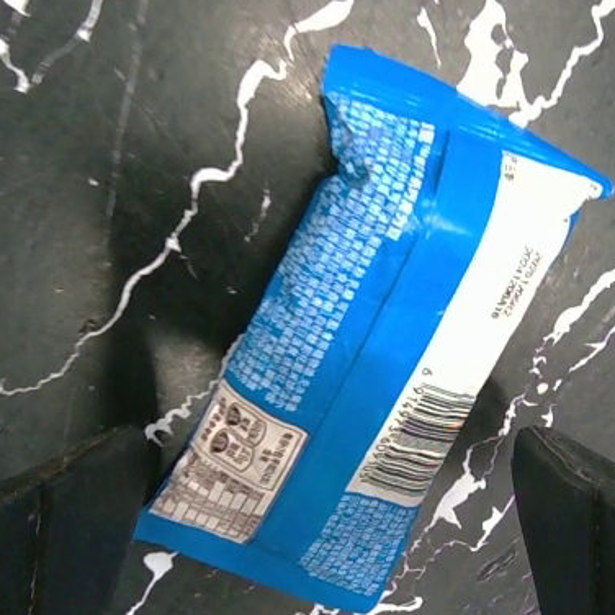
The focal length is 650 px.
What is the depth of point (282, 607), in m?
0.174
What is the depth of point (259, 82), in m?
0.135
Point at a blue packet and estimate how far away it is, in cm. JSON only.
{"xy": [417, 260], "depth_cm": 12.4}
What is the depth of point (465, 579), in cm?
17.7
